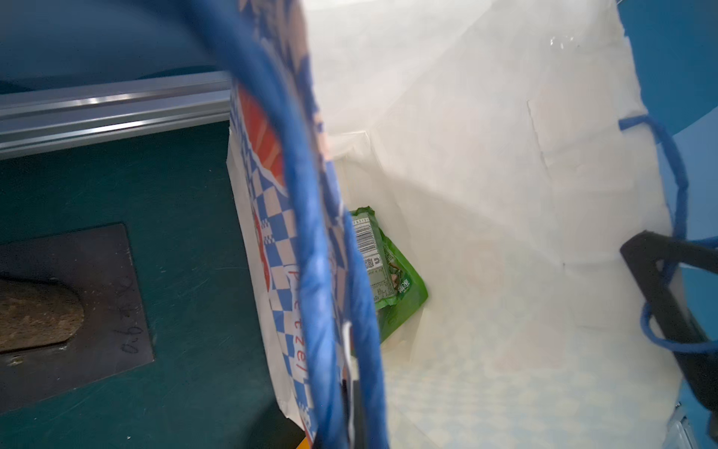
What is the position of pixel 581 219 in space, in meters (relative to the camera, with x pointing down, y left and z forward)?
(-0.011, -0.153, 0.170)

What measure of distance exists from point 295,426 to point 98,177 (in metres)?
0.343

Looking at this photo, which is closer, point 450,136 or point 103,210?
point 450,136

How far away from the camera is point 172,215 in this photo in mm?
289

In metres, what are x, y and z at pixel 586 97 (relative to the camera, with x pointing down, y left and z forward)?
(-0.075, -0.133, 0.145)

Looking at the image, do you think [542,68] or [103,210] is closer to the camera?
[542,68]

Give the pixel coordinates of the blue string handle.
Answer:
[310, 217]

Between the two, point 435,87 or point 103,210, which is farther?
point 103,210

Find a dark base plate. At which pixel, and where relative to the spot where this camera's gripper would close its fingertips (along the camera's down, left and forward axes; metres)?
(112, 299), offset (0.010, 0.251, 0.163)

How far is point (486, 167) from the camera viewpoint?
210mm

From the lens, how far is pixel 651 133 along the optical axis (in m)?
0.129

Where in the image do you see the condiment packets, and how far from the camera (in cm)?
(392, 271), 30.3 cm

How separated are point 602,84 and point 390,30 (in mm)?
119

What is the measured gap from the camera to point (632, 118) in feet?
0.437

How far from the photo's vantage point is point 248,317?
29.9 cm

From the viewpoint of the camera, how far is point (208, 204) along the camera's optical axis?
0.302 meters

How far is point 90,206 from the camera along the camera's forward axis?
265mm

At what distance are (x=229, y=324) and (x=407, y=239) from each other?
227 mm

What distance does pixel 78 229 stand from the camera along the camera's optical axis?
0.852 feet

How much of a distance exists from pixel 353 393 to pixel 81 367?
1.070ft
